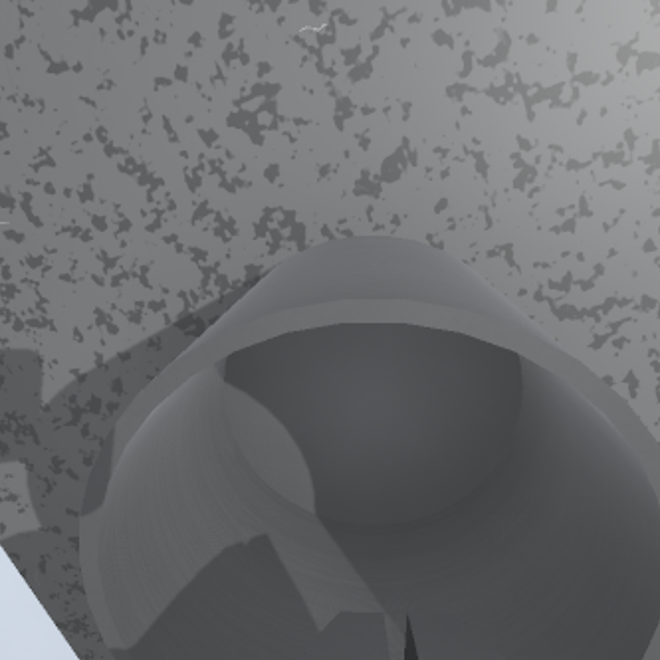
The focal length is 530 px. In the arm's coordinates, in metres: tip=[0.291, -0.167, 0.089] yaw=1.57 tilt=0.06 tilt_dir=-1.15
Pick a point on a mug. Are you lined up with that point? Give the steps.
Mug: pixel (381, 492)
Spot straight below the gripper: (382, 442)
Error right in the picture ≈ 0.001 m
Error up in the picture ≈ -0.016 m
Picture right, in the arm's axes = (cos(yaw), sin(yaw)) = (cos(1.57), sin(1.57)) = (0.001, 1.000)
Picture up, in the arm's axes = (-sin(yaw), cos(yaw)) = (-1.000, 0.001)
Move = error right · picture right + error up · picture up = 0.001 · (0.001, 1.000) + (-0.016) · (-1.000, 0.001) = (0.016, 0.001) m
Goal = tip + move = (0.291, -0.167) + (0.016, 0.001) = (0.307, -0.166) m
Distance to move = √(0.016² + 0.001²) = 0.016 m
Lined up (within 0.02 m)? 0.016 < 0.02, so yes
